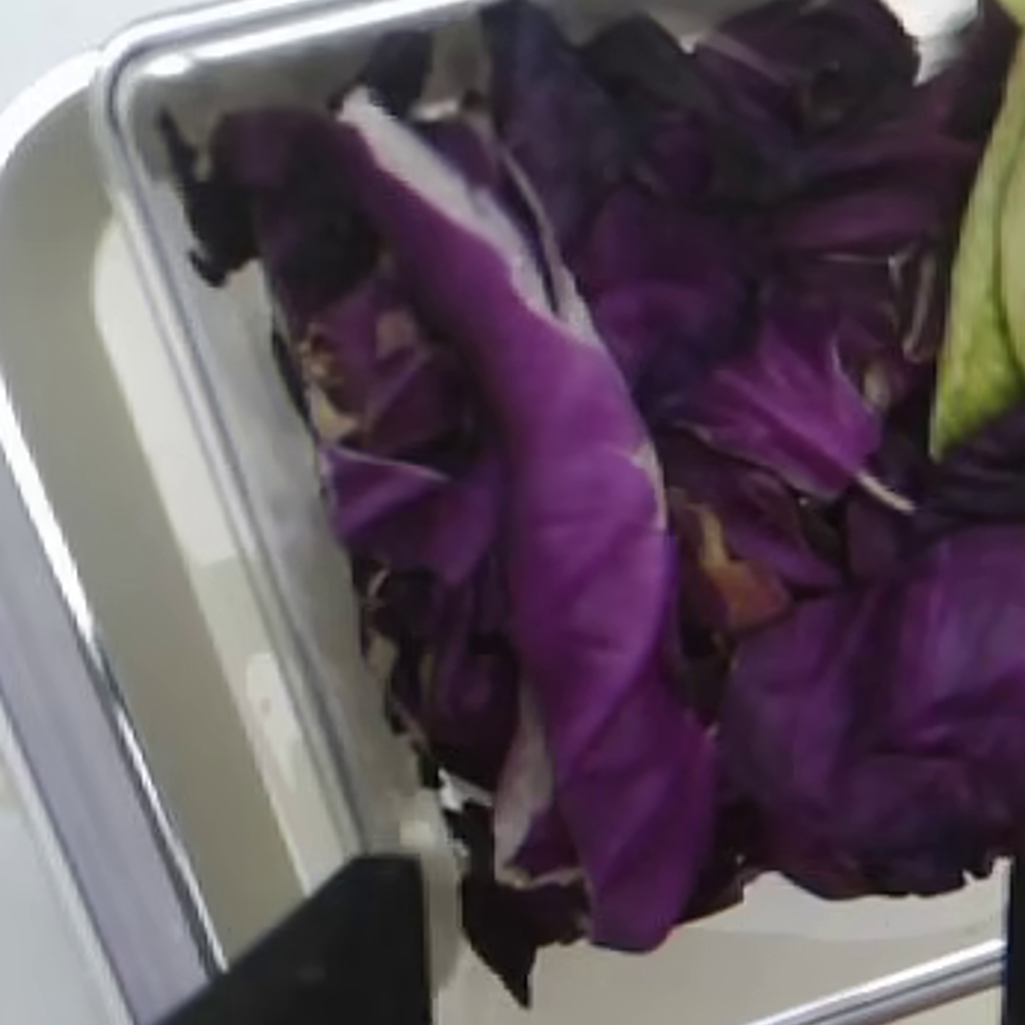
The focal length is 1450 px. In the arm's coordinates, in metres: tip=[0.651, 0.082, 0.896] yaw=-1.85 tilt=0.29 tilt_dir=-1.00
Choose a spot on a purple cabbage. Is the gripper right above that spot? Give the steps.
Purple cabbage: pixel (647, 576)
Spot straight below the gripper: (614, 770)
Error right in the image: about 0.003 m
Error up in the image: about 0.025 m
Image right, in the arm's axes = (cos(yaw), sin(yaw)) = (cos(-1.85), sin(-1.85)) = (-0.276, -0.961)
Image up, in the arm's axes = (-sin(yaw), cos(yaw)) = (0.961, -0.276)
Move = error right * image right + error up * image up = 0.003 * (-0.276, -0.961) + 0.025 * (0.961, -0.276) = (0.023, -0.010) m
Target = tip + move = (0.651, 0.082) + (0.023, -0.010) = (0.674, 0.072) m
Length of the move = sqrt(0.023^2 + (-0.010)^2) = 0.025 m
Lined up (within 0.02 m)? 0.025 >= 0.02, so no
